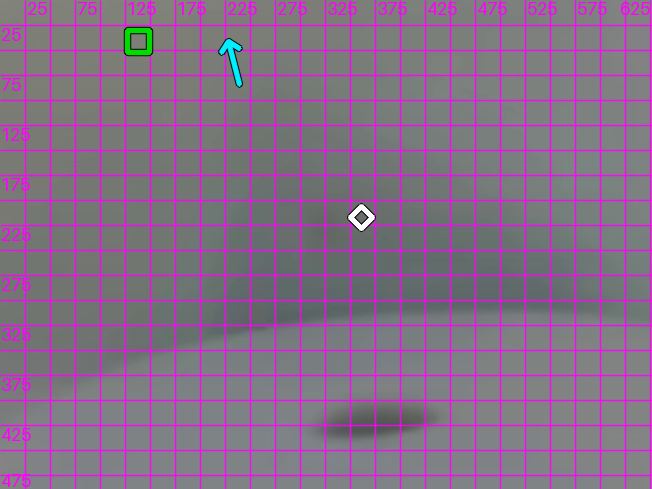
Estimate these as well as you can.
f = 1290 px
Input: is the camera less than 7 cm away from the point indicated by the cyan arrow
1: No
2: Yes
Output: 1
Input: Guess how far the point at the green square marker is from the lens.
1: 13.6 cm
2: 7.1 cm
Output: 1
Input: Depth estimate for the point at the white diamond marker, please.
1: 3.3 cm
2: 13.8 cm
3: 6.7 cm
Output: 2
